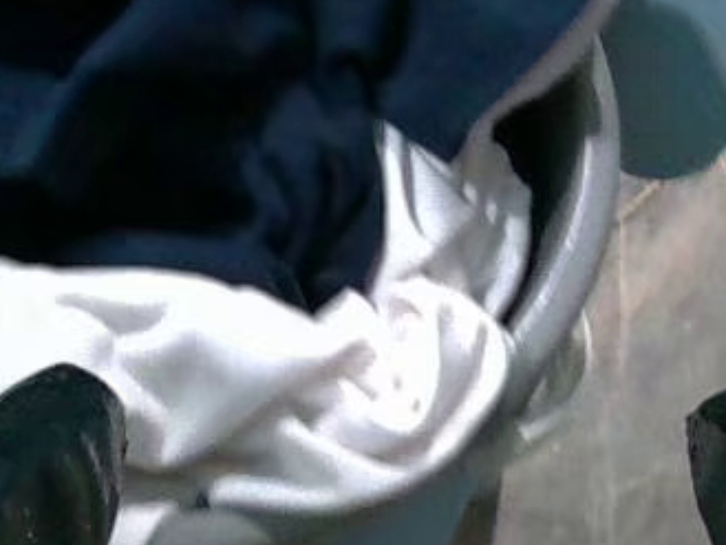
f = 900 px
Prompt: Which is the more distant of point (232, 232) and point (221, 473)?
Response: Point (232, 232)

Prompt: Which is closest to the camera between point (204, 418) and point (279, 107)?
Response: Point (204, 418)

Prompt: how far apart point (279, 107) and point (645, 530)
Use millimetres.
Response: 703 mm

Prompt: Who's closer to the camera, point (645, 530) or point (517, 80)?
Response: Point (517, 80)

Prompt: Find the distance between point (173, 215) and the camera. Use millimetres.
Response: 285 mm

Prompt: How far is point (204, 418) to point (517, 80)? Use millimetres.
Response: 147 mm

